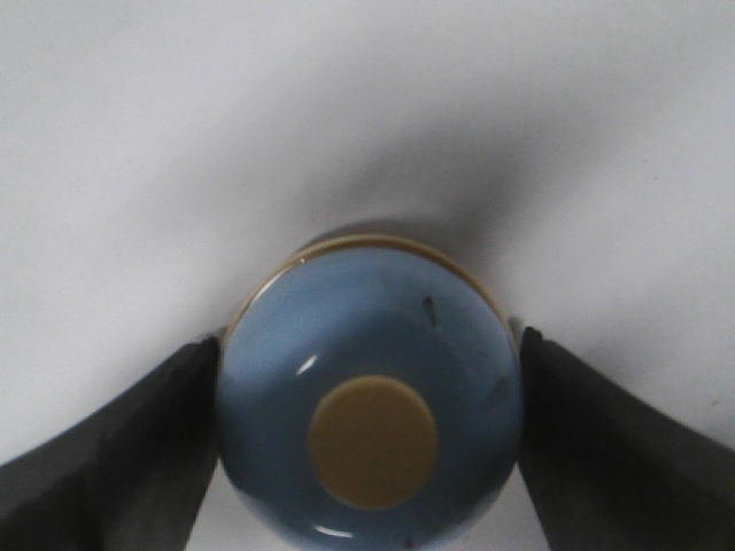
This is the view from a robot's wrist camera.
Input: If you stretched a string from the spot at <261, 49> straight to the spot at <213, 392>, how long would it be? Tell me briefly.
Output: Between the spot at <261, 49> and the spot at <213, 392>, the distance is 7.6cm.
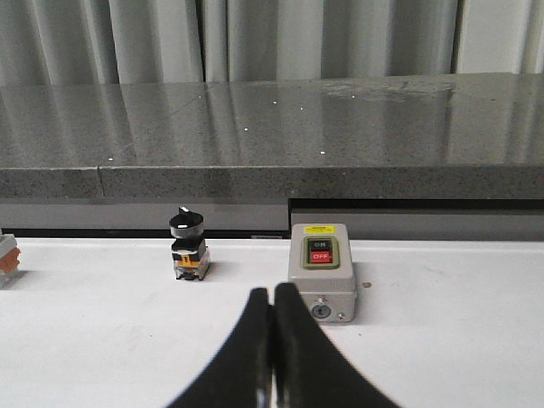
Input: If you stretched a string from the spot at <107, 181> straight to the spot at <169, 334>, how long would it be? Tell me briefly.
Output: Between the spot at <107, 181> and the spot at <169, 334>, the distance is 21.6cm.
